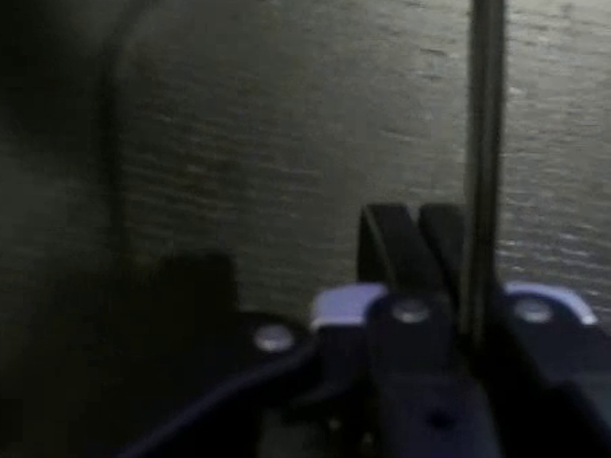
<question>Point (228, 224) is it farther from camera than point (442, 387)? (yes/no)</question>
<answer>Yes</answer>
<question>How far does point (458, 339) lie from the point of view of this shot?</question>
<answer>14.4 centimetres</answer>
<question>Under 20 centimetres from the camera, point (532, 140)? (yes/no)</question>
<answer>No</answer>
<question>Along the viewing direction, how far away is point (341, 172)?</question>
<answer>27.5 centimetres</answer>
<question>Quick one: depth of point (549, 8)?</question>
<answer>27.3 centimetres</answer>
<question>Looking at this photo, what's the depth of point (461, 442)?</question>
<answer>9.7 centimetres</answer>
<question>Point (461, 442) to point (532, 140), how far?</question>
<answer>19.3 centimetres</answer>
